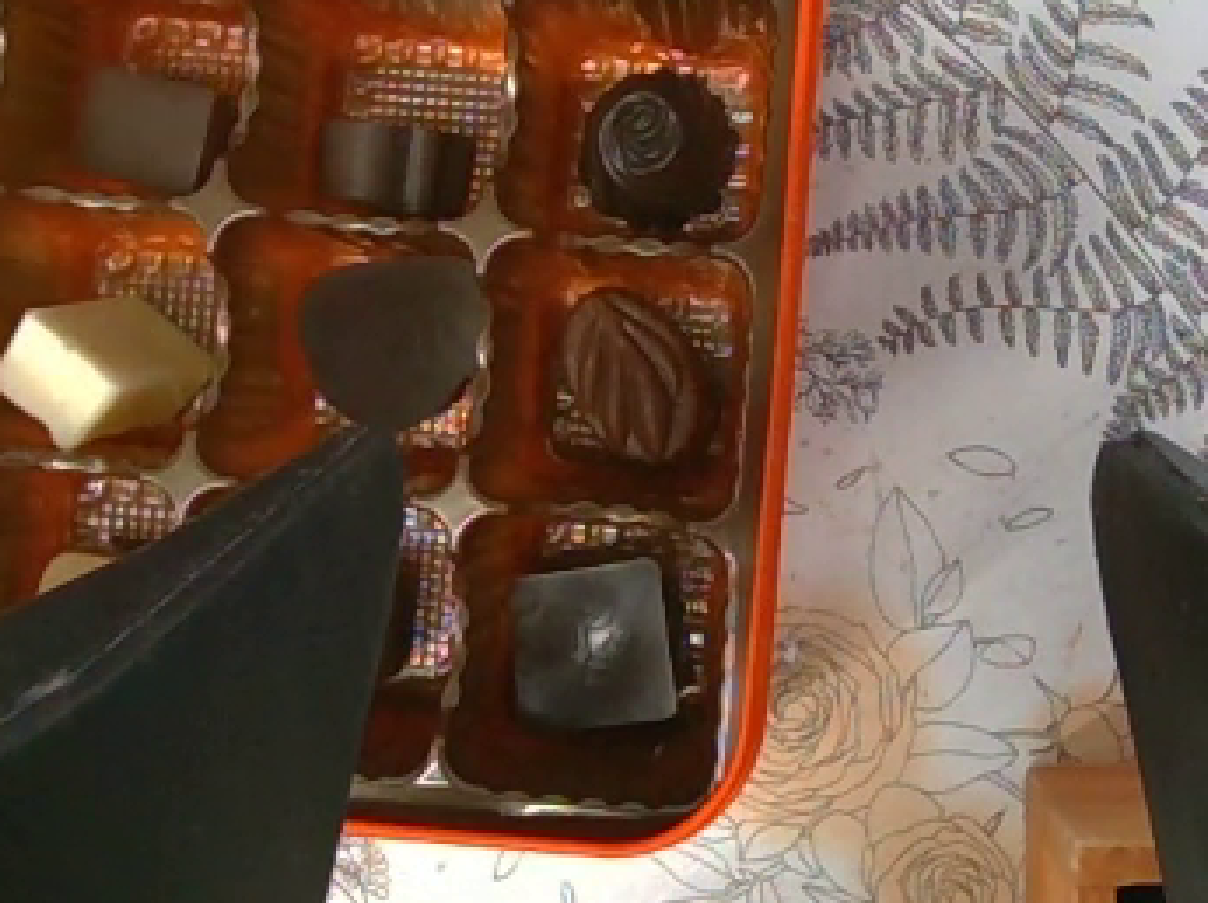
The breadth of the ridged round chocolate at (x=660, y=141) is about 3 centimetres.
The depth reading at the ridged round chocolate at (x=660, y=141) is 27 centimetres.
